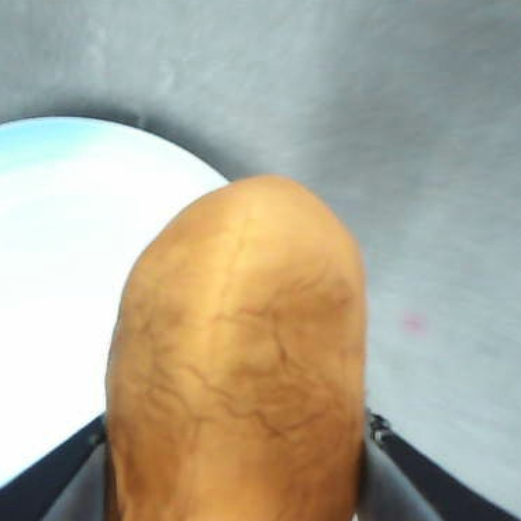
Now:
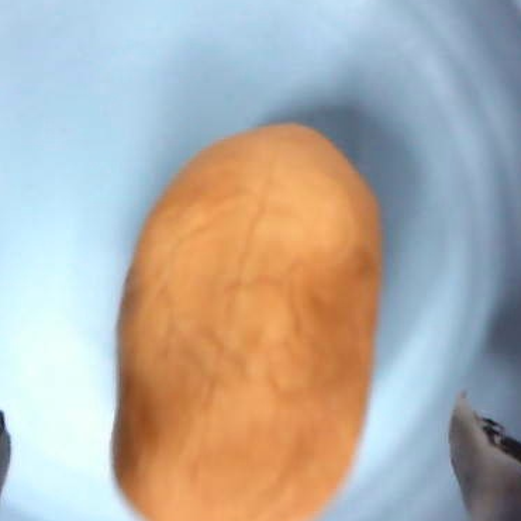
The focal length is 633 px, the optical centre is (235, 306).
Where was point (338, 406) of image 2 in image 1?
moved
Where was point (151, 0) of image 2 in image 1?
[66, 201]
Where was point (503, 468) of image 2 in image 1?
on the gripper
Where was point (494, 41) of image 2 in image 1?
hidden
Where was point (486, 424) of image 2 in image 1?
on the gripper
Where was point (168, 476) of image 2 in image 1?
moved
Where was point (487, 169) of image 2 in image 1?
hidden
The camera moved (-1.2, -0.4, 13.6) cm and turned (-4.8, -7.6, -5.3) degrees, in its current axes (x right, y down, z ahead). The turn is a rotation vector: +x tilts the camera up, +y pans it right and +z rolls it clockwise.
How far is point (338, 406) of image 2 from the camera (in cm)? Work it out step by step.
Same point in image 1: it moved, so can't triangulate
Depth ≈ 11.3 cm
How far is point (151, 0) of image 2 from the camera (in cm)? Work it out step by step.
Same point in image 1: (66, 201)
Lens distortion: small
With the camera's turn undone = (66, 201) rotated by (4.8, 7.6, 5.3) degrees = (164, 138)
Shift in y = 138 − 0 = 138 px
Pixels from centre = 138 − 306 = -168 px
Depth = (focal length × move down − pixels from centre × move ahead) / shift = (633 × (-0.4) − (-168) × 13.6) / 138 = (-253.2 − (-2284.8)) / 138 = 2031.6 / 138 = 14.7 cm
